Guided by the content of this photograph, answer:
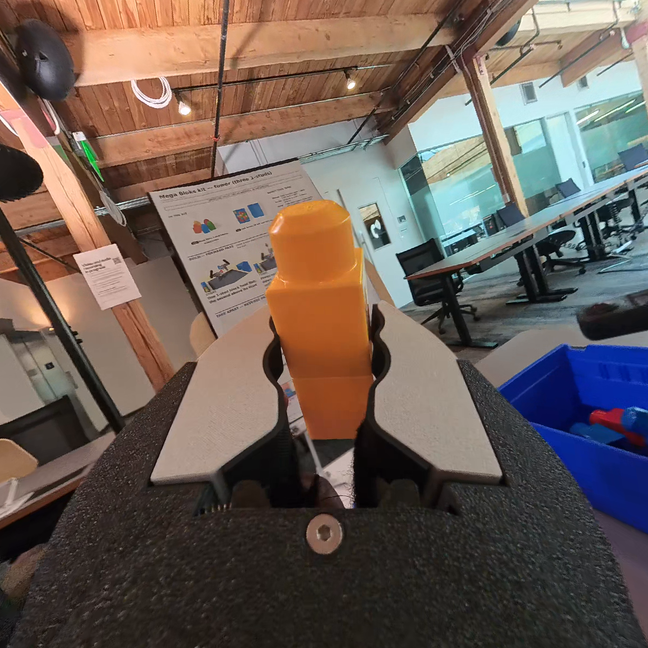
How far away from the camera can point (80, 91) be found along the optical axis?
108.45 inches

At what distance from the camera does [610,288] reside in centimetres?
258.8

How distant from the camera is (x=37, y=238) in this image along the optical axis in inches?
186.44

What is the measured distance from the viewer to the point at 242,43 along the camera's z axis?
2747mm

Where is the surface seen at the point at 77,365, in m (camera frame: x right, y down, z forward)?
(-0.991, 0.169, 1.217)

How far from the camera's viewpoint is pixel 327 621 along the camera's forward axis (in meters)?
0.041

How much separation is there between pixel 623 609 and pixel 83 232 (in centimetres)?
292.4

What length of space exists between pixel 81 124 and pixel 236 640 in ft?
14.601

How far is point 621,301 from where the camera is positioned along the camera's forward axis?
0.892 ft

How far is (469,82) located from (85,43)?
4236mm

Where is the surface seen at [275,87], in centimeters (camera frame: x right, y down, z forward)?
(-58.9, -293.8, 377.0)

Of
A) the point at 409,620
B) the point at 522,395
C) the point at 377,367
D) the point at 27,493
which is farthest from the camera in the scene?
the point at 27,493

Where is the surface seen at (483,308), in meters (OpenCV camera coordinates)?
(1.904, -0.179, 3.551)

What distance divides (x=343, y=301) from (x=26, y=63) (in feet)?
9.926

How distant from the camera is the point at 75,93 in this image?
2.761m

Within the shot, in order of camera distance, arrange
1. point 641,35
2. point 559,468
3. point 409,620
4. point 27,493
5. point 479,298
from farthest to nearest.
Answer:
1. point 641,35
2. point 479,298
3. point 27,493
4. point 559,468
5. point 409,620

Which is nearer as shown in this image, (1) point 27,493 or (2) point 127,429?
(2) point 127,429

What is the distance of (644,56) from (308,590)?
829.7cm

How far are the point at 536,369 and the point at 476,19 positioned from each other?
503.8 centimetres

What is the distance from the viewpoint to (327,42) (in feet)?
10.103

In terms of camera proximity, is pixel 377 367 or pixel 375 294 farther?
pixel 375 294

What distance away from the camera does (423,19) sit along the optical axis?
11.677 ft
